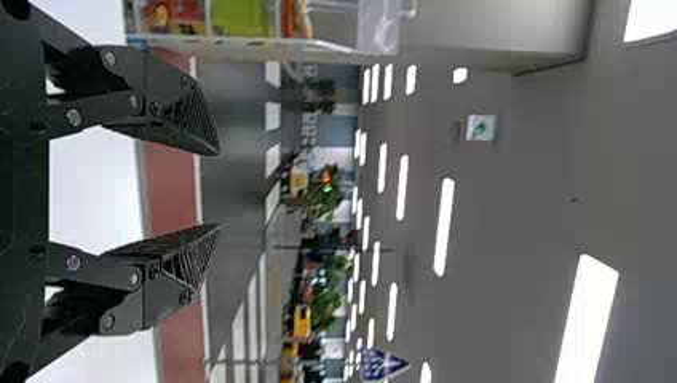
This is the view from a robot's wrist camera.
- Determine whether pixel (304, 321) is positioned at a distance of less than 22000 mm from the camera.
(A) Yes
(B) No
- A
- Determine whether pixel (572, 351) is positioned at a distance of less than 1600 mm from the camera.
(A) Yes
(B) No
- B
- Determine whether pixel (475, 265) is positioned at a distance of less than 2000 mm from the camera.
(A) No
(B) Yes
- A
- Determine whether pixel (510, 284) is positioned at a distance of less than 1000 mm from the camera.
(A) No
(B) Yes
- A
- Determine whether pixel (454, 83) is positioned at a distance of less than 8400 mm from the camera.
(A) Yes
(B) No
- A
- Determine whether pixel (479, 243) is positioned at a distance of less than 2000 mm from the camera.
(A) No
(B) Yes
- A
